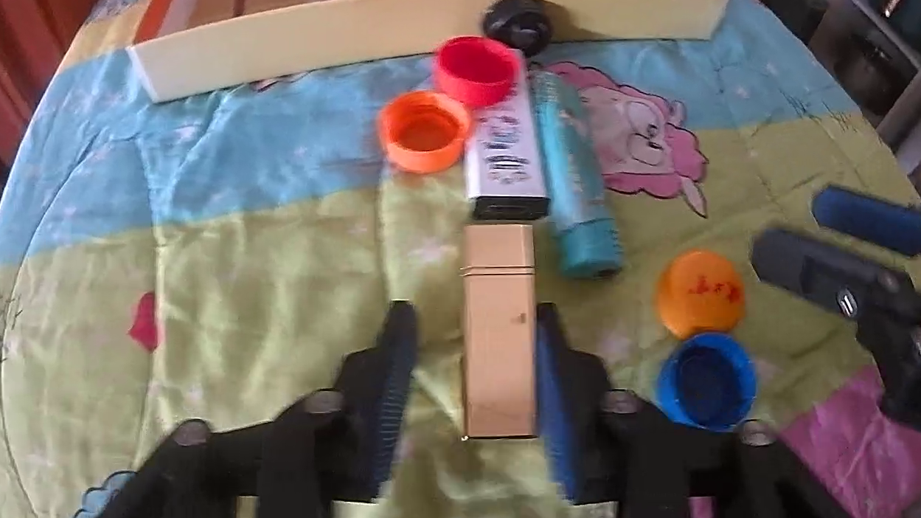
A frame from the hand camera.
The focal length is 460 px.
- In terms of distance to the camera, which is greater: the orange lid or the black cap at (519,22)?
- The black cap.
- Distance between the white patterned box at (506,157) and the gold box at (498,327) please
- Approximately 6.0 cm.
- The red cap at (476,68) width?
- Approximately 3.2 cm.
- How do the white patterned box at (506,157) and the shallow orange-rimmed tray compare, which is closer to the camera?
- The white patterned box.
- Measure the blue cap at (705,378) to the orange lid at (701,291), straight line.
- Approximately 2.7 cm.
